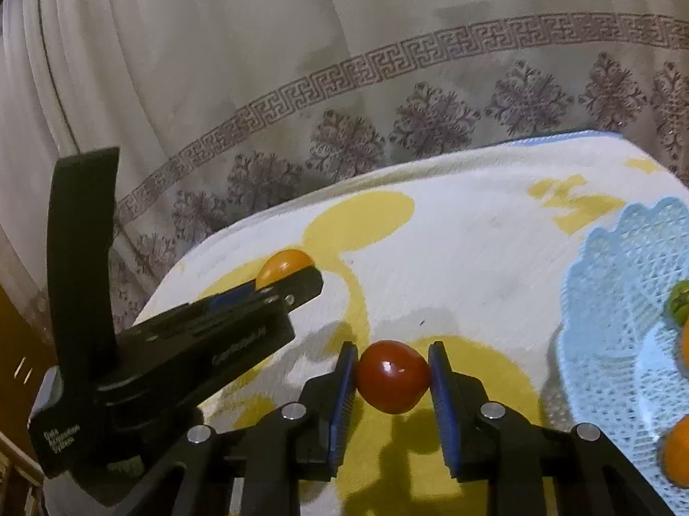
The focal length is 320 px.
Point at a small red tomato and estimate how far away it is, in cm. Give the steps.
Location: (392, 375)
Endpoints: (361, 354), (420, 397)
Size in the image = √((420 − 361)² + (397 − 354)²) = 73 px
True size ≈ 2.7 cm
Depth = focal length × true size / size in the image = 320 × 2.7 / 73 = 11.8 cm
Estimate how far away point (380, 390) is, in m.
0.108
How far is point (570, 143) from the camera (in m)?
0.332
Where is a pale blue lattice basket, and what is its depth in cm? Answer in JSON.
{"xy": [624, 384], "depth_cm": 12.8}
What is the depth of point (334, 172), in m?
0.525
